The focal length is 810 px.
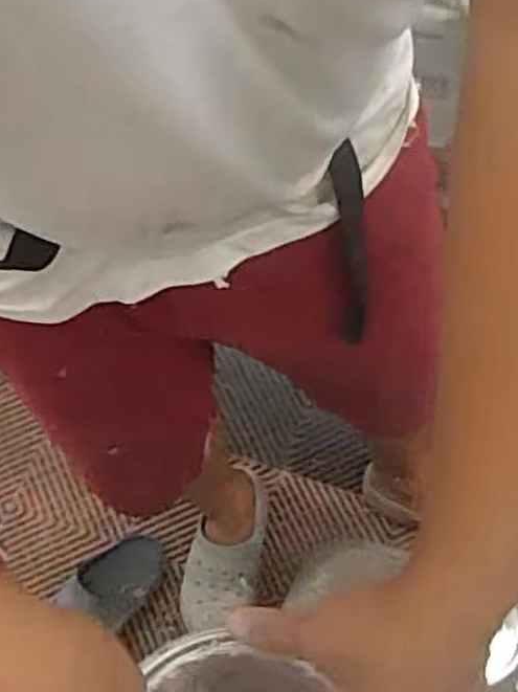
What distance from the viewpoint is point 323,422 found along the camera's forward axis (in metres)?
1.339

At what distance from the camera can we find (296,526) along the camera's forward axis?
1262mm

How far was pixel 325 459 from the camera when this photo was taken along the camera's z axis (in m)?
1.310

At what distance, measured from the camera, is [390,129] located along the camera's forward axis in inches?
21.69

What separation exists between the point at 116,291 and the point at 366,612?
0.255 metres

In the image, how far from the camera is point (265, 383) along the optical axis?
1.390 metres

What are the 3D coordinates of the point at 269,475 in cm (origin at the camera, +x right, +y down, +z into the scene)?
(1.8, 21.9, 132.0)

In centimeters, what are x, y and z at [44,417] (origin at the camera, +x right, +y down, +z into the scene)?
(-15.8, 5.6, 60.6)

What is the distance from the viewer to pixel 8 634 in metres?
0.286

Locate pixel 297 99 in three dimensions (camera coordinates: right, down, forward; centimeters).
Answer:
(1.8, -10.5, 37.5)

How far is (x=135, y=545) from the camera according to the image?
1.254 metres

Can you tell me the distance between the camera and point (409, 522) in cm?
119.0

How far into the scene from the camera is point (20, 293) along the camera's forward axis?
512 mm

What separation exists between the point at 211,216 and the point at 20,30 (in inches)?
5.69
